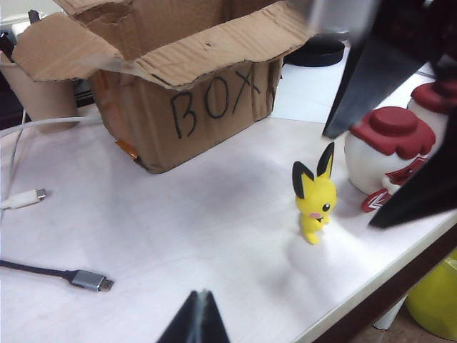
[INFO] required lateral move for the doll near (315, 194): Right
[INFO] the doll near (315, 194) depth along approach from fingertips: 13.1 centimetres
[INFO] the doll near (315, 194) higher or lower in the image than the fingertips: Higher
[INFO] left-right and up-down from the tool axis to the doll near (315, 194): 6.6 centimetres right and 4.7 centimetres down
